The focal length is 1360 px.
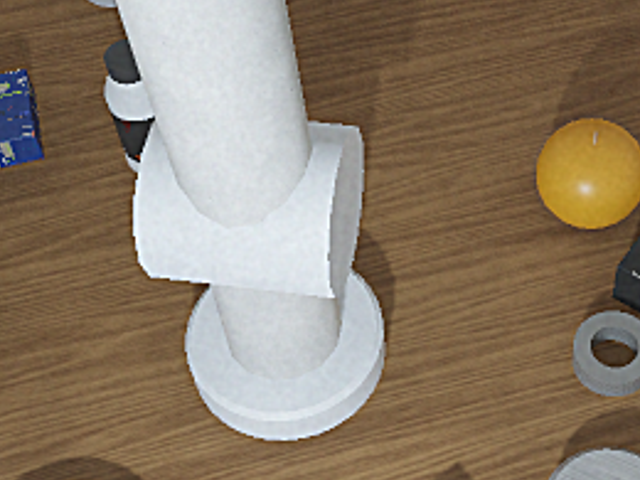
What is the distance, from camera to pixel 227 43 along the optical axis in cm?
61.1

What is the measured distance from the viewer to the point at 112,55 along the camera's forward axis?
949 mm

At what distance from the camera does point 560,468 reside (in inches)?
32.48

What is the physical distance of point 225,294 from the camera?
0.805 metres

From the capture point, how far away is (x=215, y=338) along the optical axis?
2.952 ft

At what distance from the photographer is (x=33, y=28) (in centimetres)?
112.0

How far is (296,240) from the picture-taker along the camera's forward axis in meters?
0.730

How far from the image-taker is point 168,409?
35.97 inches
